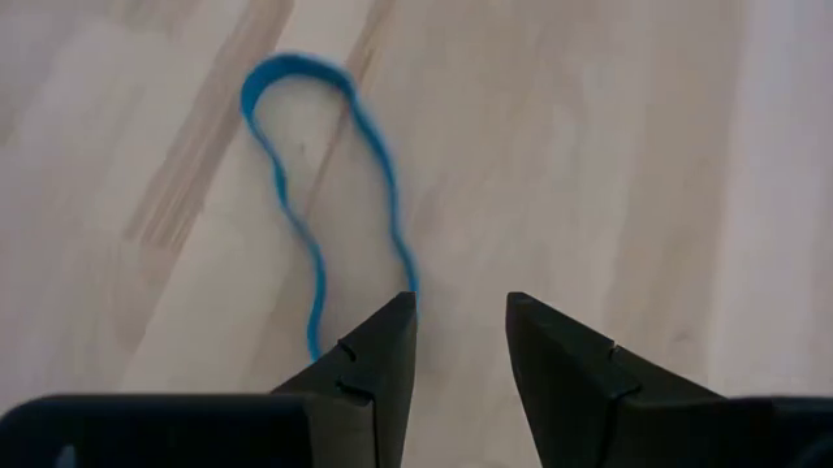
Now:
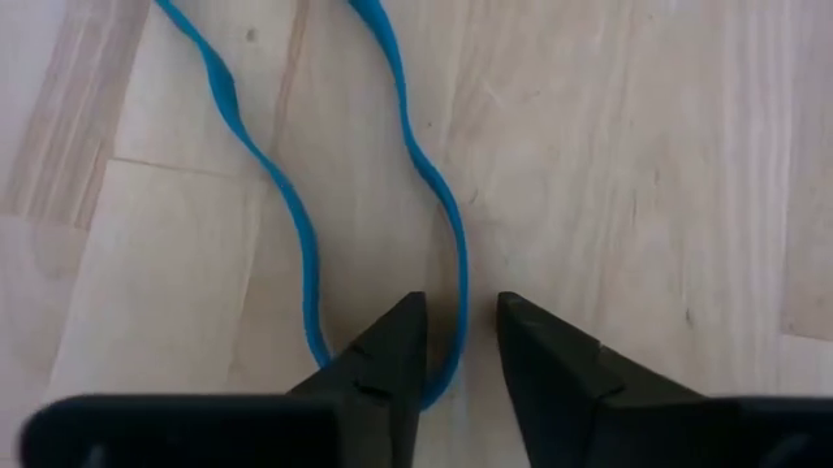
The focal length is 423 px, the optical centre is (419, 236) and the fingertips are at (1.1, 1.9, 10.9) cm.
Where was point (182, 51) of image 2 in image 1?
[257, 154]
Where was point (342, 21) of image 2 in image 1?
[359, 147]
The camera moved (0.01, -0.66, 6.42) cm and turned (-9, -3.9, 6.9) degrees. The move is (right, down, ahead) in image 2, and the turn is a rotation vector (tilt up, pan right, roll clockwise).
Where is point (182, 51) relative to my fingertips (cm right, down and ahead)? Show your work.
In image 1: (257, 154)
Lens distortion: small
Without the rotation = (257, 154) rotated by (9, 3.9, -6.9) degrees = (271, 105)
Parallax in x = 271 - 182 = 89 px
Pixels from centre = 271 - 419 = -148 px
Depth = (focal length * move right - pixels from centre * move ahead) / parallax = (423 * 0.01 - (-148) * 6.42) / 89 = (4.23 - (-950.16)) / 89 = 954.39 / 89 = 10.7 cm
Right of the camera = (x - centre x) * depth / focal length = (182 - 419) * 10.7 / 423 = -6.0 cm
Down from the camera = (y - centre y) * depth / focal length = (51 - 236) * 10.7 / 423 = -4.7 cm
Offset = (right, down, depth) - fingertips = (-6.0, -4.7, 10.7) - (1.1, 1.9, 10.9) = (-7.1, -6.6, -0.2) cm
Between the fingers? no
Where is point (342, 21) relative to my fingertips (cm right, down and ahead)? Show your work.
In image 1: (359, 147)
Lens distortion: small
Without the rotation = (359, 147) rotated by (9, 3.9, -6.9) degrees = (371, 82)
Parallax in y = 82 - 21 = 61 px
Pixels from centre = 82 - 236 = -154 px
Depth = (focal length * move down - pixels from centre * move ahead) / parallax = (423 * (-0.66) - (-154) * 6.42) / 61 = (-279.18 - (-988.68)) / 61 = 709.5 / 61 = 11.6 cm
Right of the camera = (x - centre x) * depth / focal length = (342 - 419) * 11.6 / 423 = -2.1 cm
Down from the camera = (y - centre y) * depth / focal length = (21 - 236) * 11.6 / 423 = -5.9 cm
Offset = (right, down, depth) - fingertips = (-2.1, -5.9, 11.6) - (1.1, 1.9, 10.9) = (-3.2, -7.8, 0.7) cm
Between the fingers? no
